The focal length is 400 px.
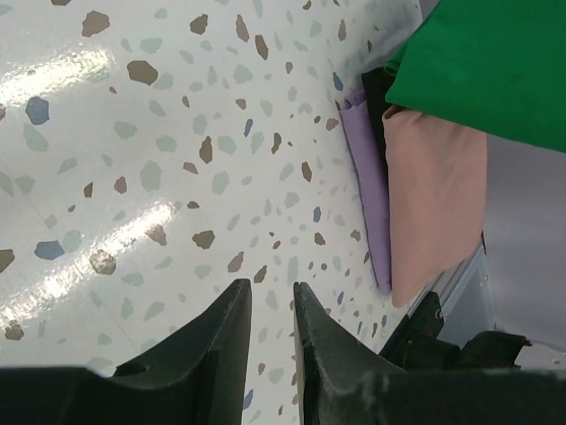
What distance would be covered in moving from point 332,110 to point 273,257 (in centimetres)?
16.4

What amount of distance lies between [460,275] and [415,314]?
15.4cm

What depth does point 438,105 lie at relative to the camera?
1.120 feet

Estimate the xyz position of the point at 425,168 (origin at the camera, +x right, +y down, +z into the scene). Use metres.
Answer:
(0.141, -0.044, 0.389)

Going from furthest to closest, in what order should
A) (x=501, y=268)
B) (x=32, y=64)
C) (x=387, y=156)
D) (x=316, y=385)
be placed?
(x=501, y=268)
(x=387, y=156)
(x=32, y=64)
(x=316, y=385)

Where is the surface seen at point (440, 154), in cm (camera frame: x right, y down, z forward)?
(16.4, -6.1, 40.9)

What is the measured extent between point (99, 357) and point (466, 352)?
40.2 centimetres

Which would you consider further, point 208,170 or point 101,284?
point 208,170

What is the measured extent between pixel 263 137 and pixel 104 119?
13.4 centimetres

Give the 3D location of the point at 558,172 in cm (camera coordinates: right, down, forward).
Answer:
(39.7, -5.8, 55.7)

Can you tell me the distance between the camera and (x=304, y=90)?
1.239ft

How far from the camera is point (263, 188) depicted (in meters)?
0.351

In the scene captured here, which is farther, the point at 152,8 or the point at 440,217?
the point at 440,217

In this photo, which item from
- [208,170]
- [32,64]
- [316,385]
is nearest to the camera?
[316,385]

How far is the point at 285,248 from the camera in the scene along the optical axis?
37.4 cm

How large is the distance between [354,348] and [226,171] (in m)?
0.255

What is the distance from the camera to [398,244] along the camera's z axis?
1.414 feet

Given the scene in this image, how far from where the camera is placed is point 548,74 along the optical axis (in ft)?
0.989

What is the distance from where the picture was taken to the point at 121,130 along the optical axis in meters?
0.263

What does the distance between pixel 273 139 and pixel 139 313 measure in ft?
0.594

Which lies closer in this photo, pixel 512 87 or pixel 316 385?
pixel 316 385

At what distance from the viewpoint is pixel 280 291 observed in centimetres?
37.4

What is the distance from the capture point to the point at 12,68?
0.220m
